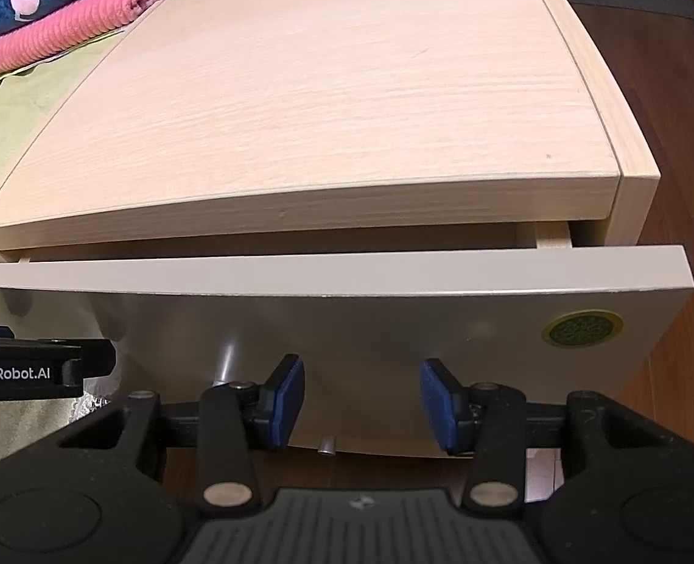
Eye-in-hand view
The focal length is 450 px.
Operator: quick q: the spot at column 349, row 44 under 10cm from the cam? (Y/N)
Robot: N.
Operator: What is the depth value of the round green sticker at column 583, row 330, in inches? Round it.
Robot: 5in.
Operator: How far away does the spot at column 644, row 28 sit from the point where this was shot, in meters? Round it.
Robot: 1.05m.
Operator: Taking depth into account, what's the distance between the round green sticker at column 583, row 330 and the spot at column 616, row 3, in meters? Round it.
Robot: 1.63m.
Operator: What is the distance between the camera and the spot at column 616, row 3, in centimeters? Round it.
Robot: 115cm.
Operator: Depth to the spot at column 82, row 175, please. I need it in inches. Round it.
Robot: 8in.
